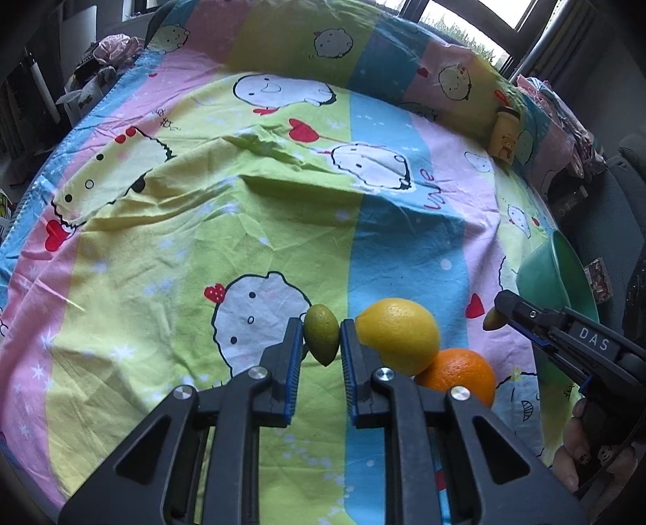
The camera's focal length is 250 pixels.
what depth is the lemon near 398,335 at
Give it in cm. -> 12.9cm
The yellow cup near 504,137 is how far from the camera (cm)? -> 38.8cm
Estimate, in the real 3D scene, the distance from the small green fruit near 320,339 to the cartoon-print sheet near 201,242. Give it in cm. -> 9.9cm
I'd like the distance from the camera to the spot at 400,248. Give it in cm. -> 21.0cm
